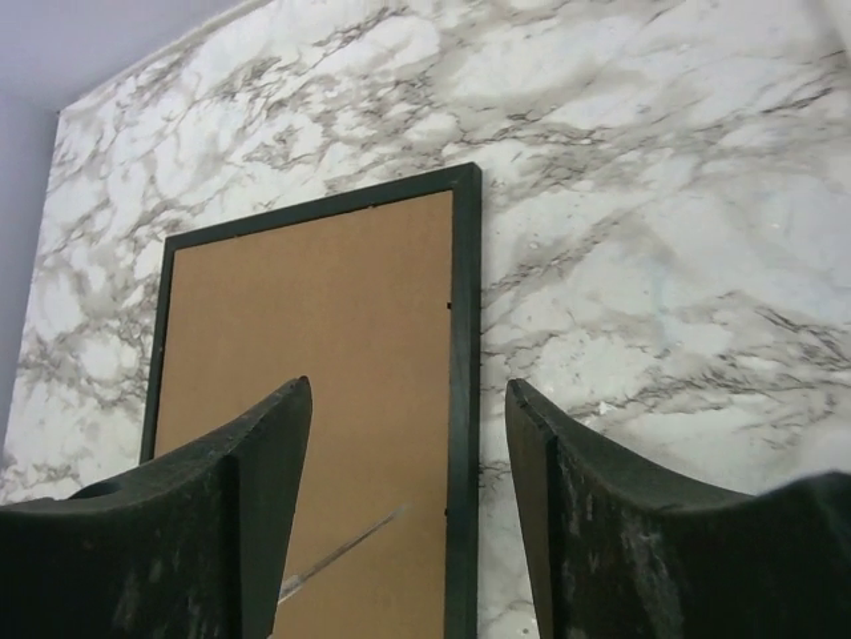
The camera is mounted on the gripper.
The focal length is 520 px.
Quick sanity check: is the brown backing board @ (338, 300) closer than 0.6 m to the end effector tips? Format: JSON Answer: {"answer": true}
